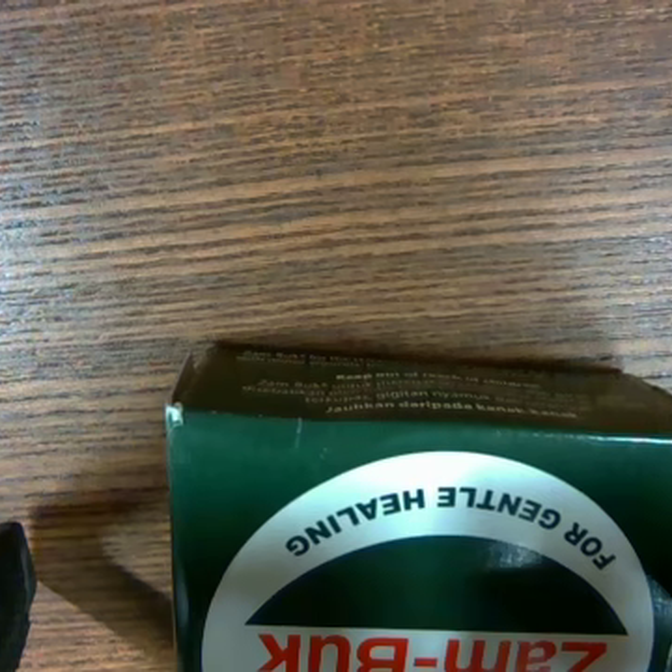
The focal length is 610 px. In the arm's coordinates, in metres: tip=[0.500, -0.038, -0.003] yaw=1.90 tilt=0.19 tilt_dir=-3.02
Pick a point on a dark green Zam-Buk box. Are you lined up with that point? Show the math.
Dark green Zam-Buk box: at (435, 465)
Where the gripper would land: (334, 556)
Offset right in the image ≈ 0.011 m
Offset up in the image ≈ 0.026 m
Image right, in the arm's axes = (cos(yaw), sin(yaw)) = (cos(1.90), sin(1.90)) = (-0.323, 0.946)
Image up, in the arm's axes = (-sin(yaw), cos(yaw)) = (-0.946, -0.323)
Move = offset right × image right + offset up × image up = 0.011 × (-0.323, 0.946) + 0.026 × (-0.946, -0.323) = (-0.028, 0.002) m
New position = tip + move = (0.500, -0.038) + (-0.028, 0.002) = (0.472, -0.036) m
Length of the move = √((-0.028)² + 0.002²) = 0.028 m
Lined up (within 0.02 m)? 0.028 ≥ 0.02, so no
